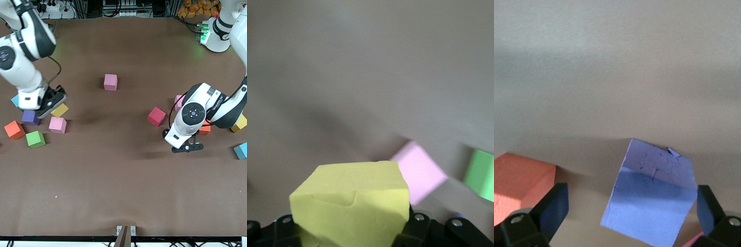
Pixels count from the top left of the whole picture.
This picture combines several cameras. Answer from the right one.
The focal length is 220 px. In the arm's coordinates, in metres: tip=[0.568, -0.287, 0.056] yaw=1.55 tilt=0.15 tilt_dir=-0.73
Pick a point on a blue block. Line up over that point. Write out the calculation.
Blue block: at (651, 198)
Where the gripper would land: (633, 195)
Gap right in the image ≈ 0.013 m
Gap up in the image ≈ -0.003 m
Image right, in the arm's axes = (cos(yaw), sin(yaw)) = (cos(1.55), sin(1.55)) = (0.021, 1.000)
Image up, in the arm's axes = (-sin(yaw), cos(yaw)) = (-1.000, 0.021)
Move = gap right * image right + gap up * image up = 0.013 * (0.021, 1.000) + (-0.003) * (-1.000, 0.021) = (0.003, 0.013) m
Target = tip + move = (0.568, -0.287) + (0.003, 0.013) = (0.571, -0.274) m
Length of the move = sqrt(0.003^2 + 0.013^2) = 0.013 m
Already lined up (within 0.02 m)? 0.013 < 0.02, so yes
